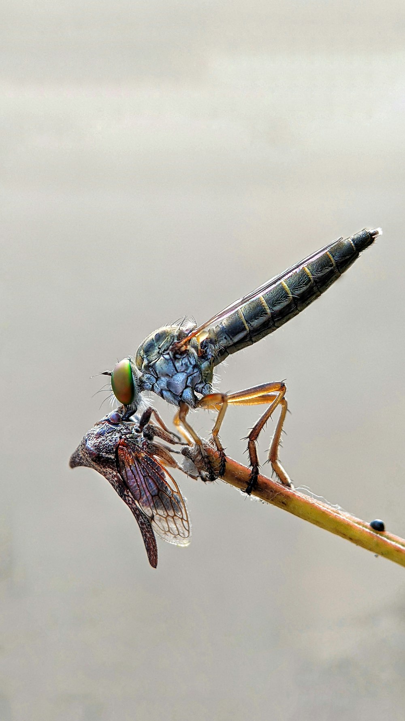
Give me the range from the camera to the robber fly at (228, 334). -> Close to 5 centimetres.
